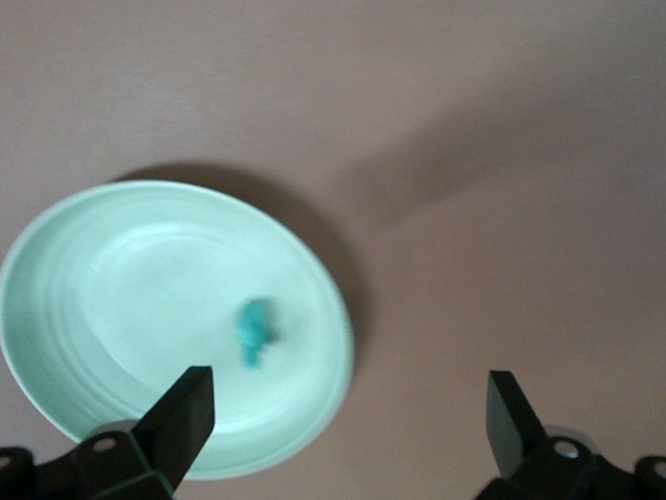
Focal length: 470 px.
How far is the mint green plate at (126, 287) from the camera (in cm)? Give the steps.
Actual size ≈ 20.0 cm
Opposite edges: (1, 268), (349, 382)
Apparent size = √((349 − 1)² + (382 − 268)²) = 366 px
Distance = focal length × actual size / apparent size = 470 × 20.0 / 366 = 25.7 cm
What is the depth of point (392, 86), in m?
0.247
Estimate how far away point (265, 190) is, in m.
0.263
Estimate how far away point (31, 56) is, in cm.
23.6
